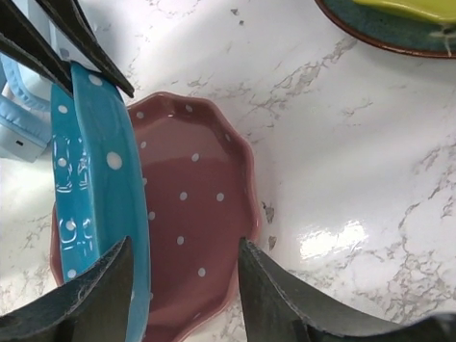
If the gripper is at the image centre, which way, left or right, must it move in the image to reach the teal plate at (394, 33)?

Right.

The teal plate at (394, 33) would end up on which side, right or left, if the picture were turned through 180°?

Left.

